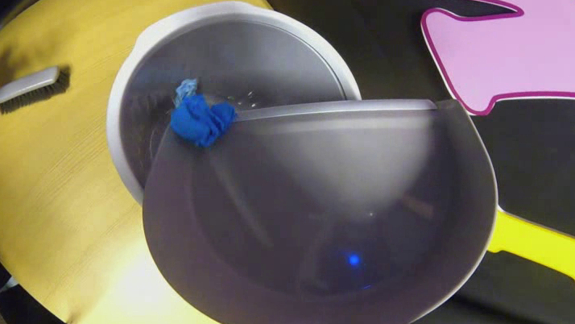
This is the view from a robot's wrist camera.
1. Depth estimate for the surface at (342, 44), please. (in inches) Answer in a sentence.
The camera sees the surface at (342, 44) at a depth of 15.4 inches.
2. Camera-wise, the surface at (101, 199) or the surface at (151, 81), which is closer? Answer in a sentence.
Depth-wise, of the surface at (101, 199) and the surface at (151, 81), the nearer is the surface at (151, 81).
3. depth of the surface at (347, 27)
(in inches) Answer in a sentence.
The depth of the surface at (347, 27) is 13.9 inches.
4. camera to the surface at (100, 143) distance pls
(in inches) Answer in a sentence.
Along the camera's viewing axis, the surface at (100, 143) is 13.9 inches out.
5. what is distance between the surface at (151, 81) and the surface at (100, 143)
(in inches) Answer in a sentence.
From the surface at (151, 81) to the surface at (100, 143) it is 9.7 inches.
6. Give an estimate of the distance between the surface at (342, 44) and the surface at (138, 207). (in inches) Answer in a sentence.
The Euclidean distance from the surface at (342, 44) to the surface at (138, 207) measures 18.1 inches.
